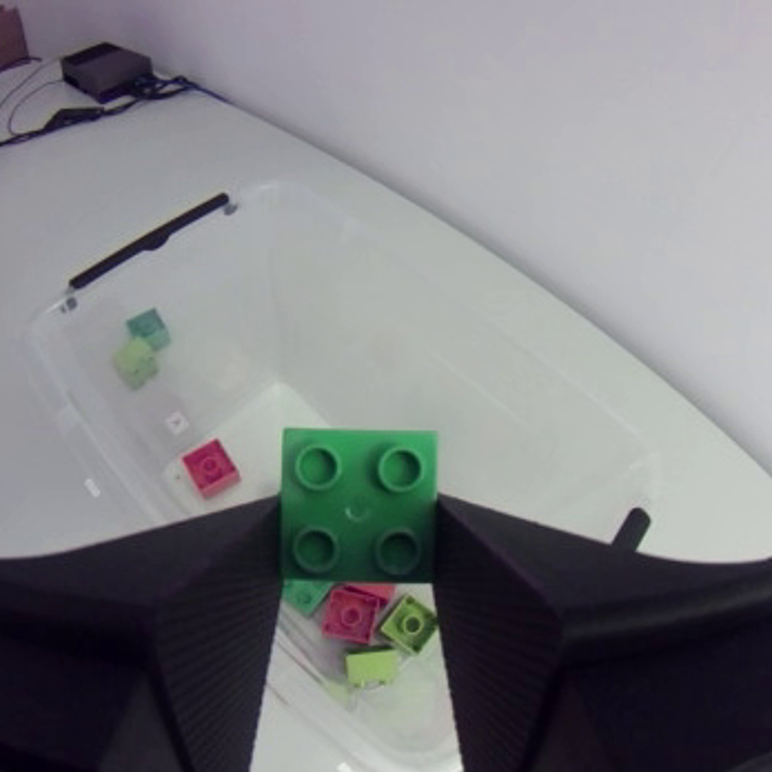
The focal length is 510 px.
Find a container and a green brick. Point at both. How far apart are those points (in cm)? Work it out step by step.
Container: at (407, 313), depth ≈ 27.7 cm
Green brick: at (358, 504), depth ≈ 9.4 cm
Difference across the image ≈ 6.3 cm
Depth difference = 27.7 - 9.4 = 18.3 cm
Distance = sqrt(difference across the image^2 + depth difference^2) = sqrt(6.3^2 + 18.3^2) = 19.4 cm
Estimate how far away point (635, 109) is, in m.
0.347
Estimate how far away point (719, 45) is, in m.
0.255
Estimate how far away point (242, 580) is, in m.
0.067
